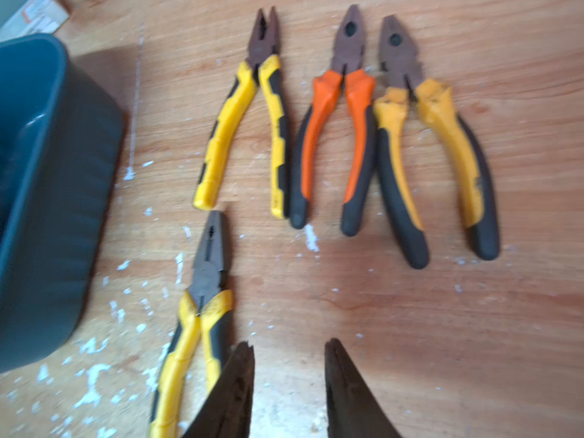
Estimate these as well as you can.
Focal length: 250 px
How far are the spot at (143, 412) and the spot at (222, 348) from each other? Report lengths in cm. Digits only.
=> 7.7
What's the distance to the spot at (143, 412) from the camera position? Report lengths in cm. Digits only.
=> 17.0
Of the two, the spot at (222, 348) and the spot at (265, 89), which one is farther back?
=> spot at (265, 89)
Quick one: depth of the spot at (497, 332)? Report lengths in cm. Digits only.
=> 13.6
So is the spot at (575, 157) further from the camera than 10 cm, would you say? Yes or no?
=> Yes
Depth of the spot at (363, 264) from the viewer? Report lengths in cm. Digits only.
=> 16.0
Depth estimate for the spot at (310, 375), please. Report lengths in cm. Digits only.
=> 15.2
